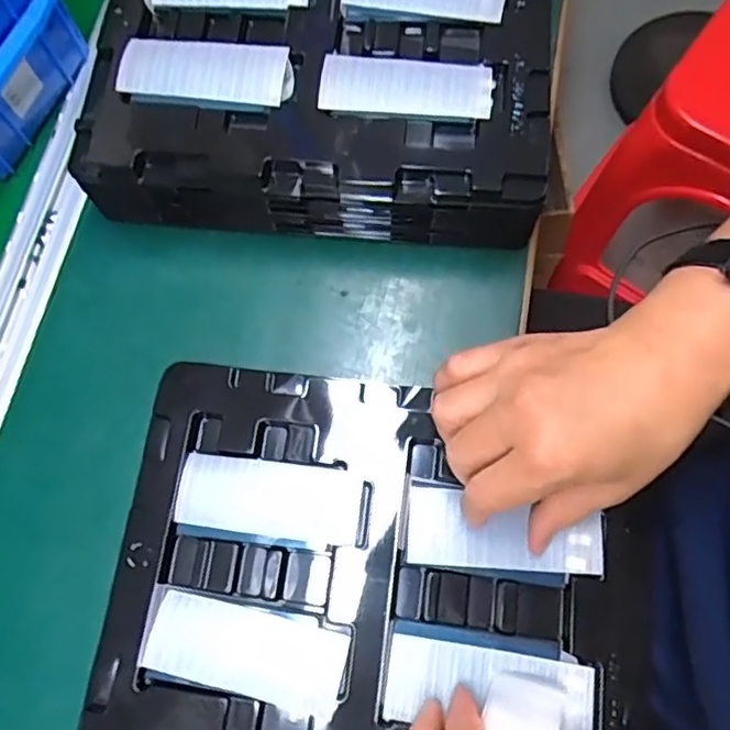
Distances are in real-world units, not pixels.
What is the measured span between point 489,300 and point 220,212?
177mm

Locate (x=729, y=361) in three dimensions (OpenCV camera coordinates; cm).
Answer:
(15.8, -0.2, 27.9)

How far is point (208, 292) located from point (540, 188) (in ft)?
0.686

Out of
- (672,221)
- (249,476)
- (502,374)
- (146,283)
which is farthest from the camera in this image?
(672,221)

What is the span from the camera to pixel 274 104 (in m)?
0.377

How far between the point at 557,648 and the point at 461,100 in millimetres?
308

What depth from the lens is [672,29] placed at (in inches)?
48.50

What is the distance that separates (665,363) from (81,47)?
0.435m

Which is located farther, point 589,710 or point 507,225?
point 507,225

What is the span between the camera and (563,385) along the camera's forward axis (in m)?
0.282

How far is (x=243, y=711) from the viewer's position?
321 millimetres

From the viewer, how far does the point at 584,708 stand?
0.310 m

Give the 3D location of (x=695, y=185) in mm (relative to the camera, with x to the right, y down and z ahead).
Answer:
(403, -220, 785)

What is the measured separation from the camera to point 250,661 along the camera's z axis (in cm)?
32.5

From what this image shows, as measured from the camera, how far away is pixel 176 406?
366mm

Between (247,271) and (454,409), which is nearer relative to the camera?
(454,409)

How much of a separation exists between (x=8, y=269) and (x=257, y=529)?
0.244m

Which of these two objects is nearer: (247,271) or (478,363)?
(478,363)

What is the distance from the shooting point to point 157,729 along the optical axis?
0.316 m

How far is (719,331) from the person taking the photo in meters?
0.281

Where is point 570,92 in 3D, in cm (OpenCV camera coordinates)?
(40.0, -53.0, 125.4)

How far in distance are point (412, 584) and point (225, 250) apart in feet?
0.774

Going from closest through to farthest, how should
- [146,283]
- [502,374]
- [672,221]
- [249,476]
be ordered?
[502,374] < [249,476] < [146,283] < [672,221]
